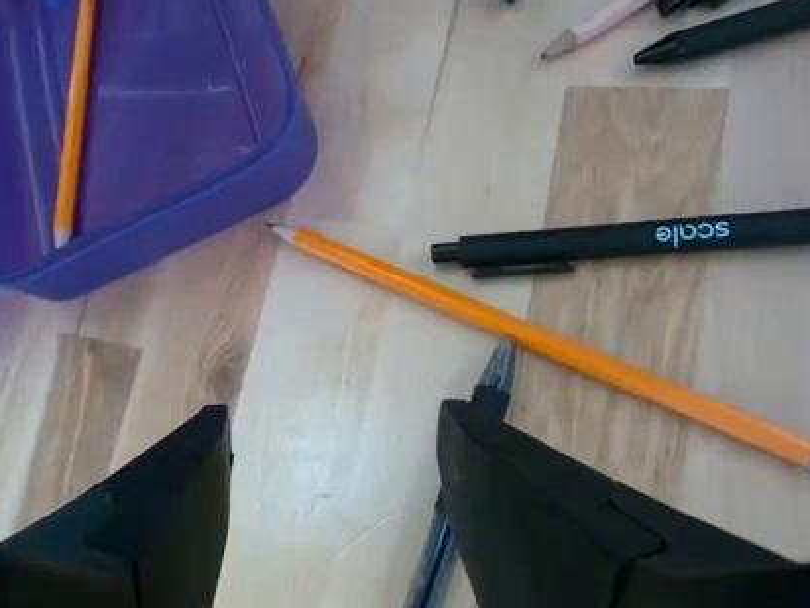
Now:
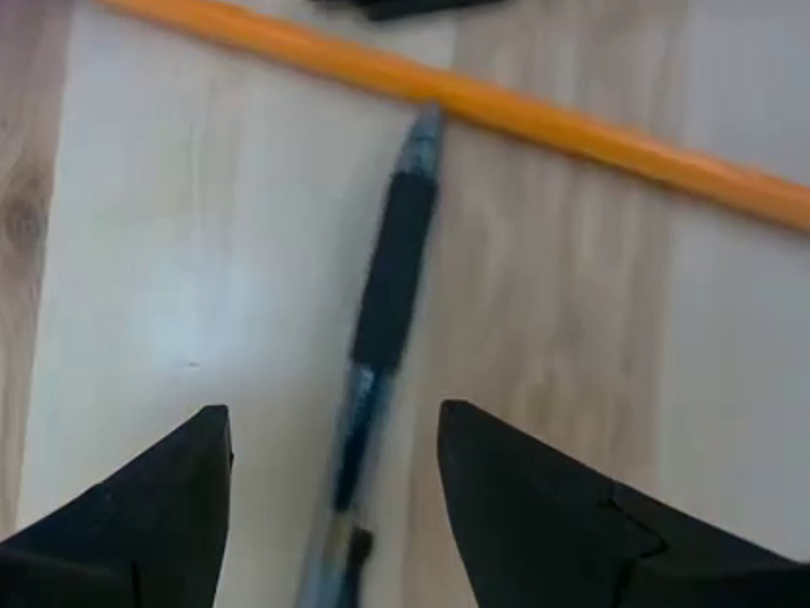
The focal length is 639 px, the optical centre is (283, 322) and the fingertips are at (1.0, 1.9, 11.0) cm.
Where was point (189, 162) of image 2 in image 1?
[341, 357]
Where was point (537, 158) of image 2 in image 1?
[584, 384]
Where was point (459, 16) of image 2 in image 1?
[534, 283]
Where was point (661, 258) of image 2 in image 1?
[676, 467]
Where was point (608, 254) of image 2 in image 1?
[635, 457]
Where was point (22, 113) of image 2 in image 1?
[236, 311]
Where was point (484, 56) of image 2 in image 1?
[550, 311]
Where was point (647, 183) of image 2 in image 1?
[667, 412]
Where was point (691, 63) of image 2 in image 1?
[702, 331]
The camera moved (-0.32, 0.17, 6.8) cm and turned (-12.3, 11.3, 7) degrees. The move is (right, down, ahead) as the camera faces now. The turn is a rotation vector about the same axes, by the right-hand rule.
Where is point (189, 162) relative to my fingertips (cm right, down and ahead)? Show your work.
Same point in image 1: (341, 357)
Lens distortion: small
Without the rotation = (341, 357) rotated by (12.3, -11.3, -7) degrees = (210, 219)
Shift in y = 219 - 162 = 57 px
Pixels from centre = 219 - 322 = -103 px
Depth = (focal length · move down - pixels from centre · move ahead) / shift = (639 · 0.17 - (-103) · 6.8) / 57 = (108.63 - (-700.4)) / 57 = 809.03 / 57 = 14.2 cm
Right of the camera = (x - centre x) · depth / focal length = (189 - 283) · 14.2 / 639 = -2.1 cm
Down from the camera = (y - centre y) · depth / focal length = (162 - 322) · 14.2 / 639 = -3.6 cm
From the fingertips = (right, down, depth) - fingertips = (-2.1, -3.6, 14.2) - (1.0, 1.9, 11.0) = (-3.1, -5.5, 3.2) cm
If I closed now, would that point be between the fingertips? no
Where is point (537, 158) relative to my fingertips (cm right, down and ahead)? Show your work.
Same point in image 1: (584, 384)
Lens distortion: small
Without the rotation = (584, 384) rotated by (12.3, -11.3, -7) degrees = (440, 219)
Shift in x = 440 - 537 = -97 px
Pixels from centre = 440 - 283 = 157 px
Depth = (focal length · move right - pixels from centre · move ahead) / shift = (639 · (-0.32) - 157 · 6.8) / (-97) = (-204.48 - 1067.6) / (-97) = -1272.08 / (-97) = 13.1 cm
Right of the camera = (x - centre x) · depth / focal length = (537 - 283) · 13.1 / 639 = 5.2 cm
Down from the camera = (y - centre y) · depth / focal length = (158 - 322) · 13.1 / 639 = -3.4 cm
From the fingertips = (right, down, depth) - fingertips = (5.2, -3.4, 13.1) - (1.0, 1.9, 11.0) = (4.2, -5.3, 2.1) cm
If I closed now, would that point be between the fingertips? no
